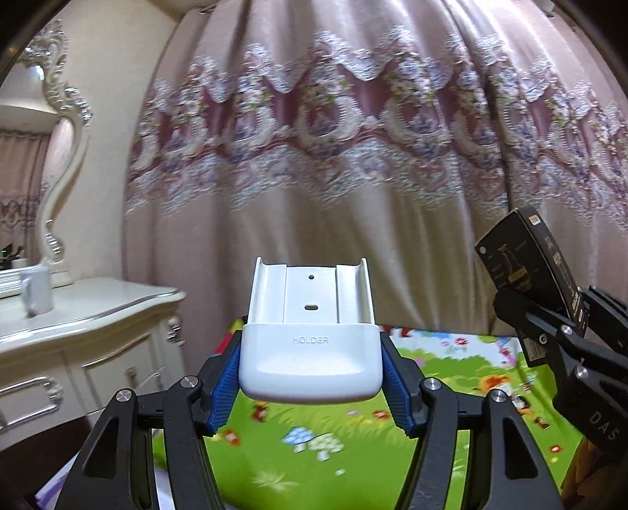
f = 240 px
The white plastic holder closer than the spot at [345, 96]?
yep
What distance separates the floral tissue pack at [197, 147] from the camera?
I can't tell, because I don't see any floral tissue pack.
Camera-to-green cartoon-print cloth at [353, 451] range?
308 mm
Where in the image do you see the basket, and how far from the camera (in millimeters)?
This photo doesn't show any basket.
